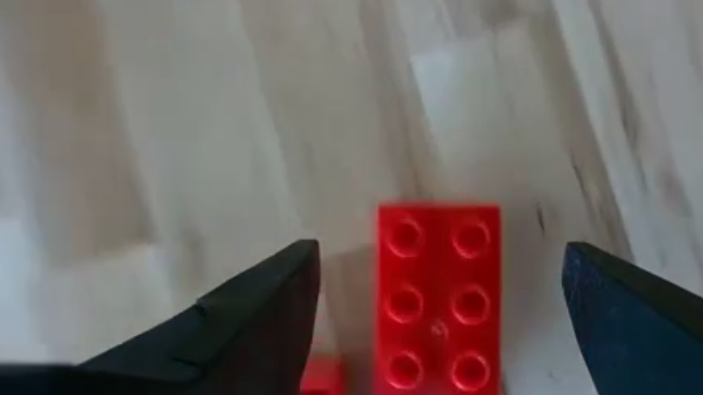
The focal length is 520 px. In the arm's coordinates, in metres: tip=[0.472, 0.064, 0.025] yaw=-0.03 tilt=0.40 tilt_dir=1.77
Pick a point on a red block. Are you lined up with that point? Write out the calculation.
Red block: pixel (438, 238)
Where the gripper would land: (453, 260)
Gap right in the image ≈ -0.003 m
Gap up in the image ≈ 0.005 m
Image right, in the arm's axes = (cos(yaw), sin(yaw)) = (cos(-0.03), sin(-0.03)) = (1.000, -0.030)
Image up, in the arm's axes = (-sin(yaw), cos(yaw)) = (0.030, 1.000)
Move = gap right × image right + gap up × image up = -0.003 × (1.000, -0.030) + 0.005 × (0.030, 1.000) = (-0.003, 0.005) m
Goal = tip + move = (0.472, 0.064) + (-0.003, 0.005) = (0.469, 0.069) m
Distance to move = √((-0.003)² + 0.005²) = 0.006 m
Lined up (within 0.02 m)? 0.006 < 0.02, so yes
